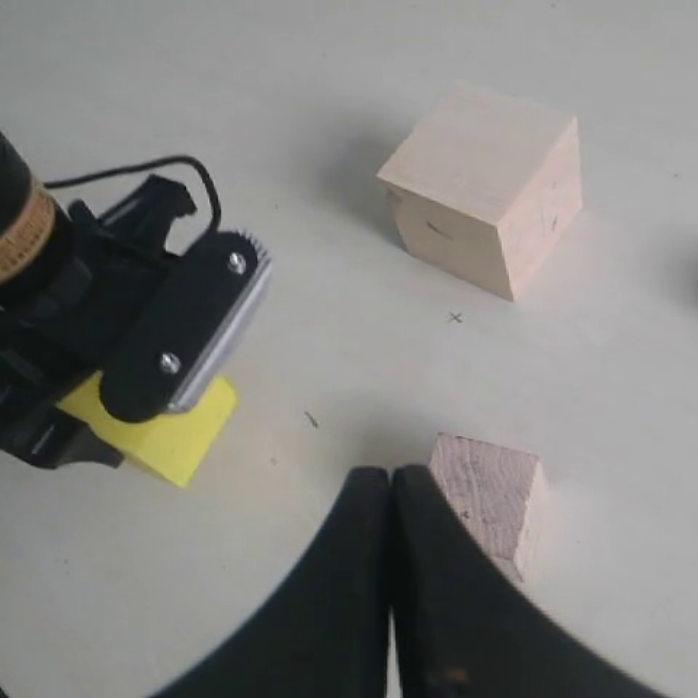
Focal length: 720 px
- width (the medium grainy wood cube located at (482, 182)): 11.0 centimeters
- depth reading for the medium grainy wood cube located at (482, 182): 37.6 centimeters
